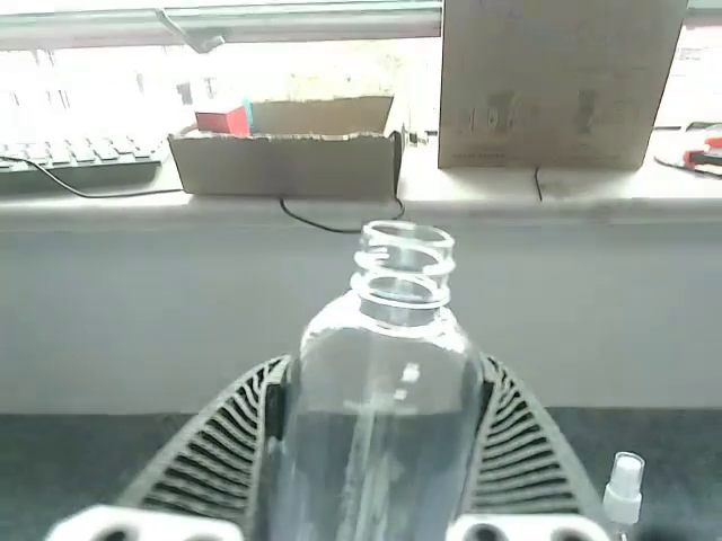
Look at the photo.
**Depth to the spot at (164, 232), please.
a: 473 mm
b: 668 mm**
a

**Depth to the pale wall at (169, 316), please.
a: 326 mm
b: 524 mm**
b

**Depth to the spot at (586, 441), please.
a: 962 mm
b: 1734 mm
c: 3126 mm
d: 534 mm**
d

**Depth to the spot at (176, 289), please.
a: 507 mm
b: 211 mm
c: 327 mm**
a

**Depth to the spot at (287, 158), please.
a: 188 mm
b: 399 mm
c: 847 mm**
b

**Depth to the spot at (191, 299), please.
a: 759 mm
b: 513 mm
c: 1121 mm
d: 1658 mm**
b

